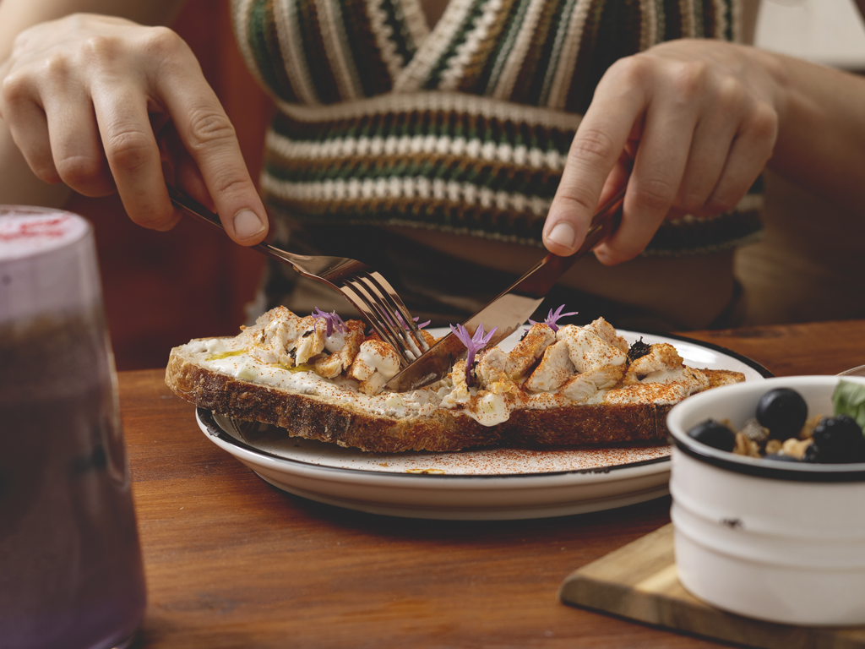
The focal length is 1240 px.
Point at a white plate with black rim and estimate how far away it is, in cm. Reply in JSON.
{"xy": [464, 469], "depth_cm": 48.0}
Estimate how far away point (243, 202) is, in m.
0.550
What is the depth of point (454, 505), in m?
0.444
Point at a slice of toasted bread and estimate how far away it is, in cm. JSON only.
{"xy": [403, 422], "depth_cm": 49.9}
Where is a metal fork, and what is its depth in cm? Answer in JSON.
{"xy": [340, 281], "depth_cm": 54.1}
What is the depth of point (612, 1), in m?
0.701
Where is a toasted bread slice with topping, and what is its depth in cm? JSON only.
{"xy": [451, 406], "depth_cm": 50.3}
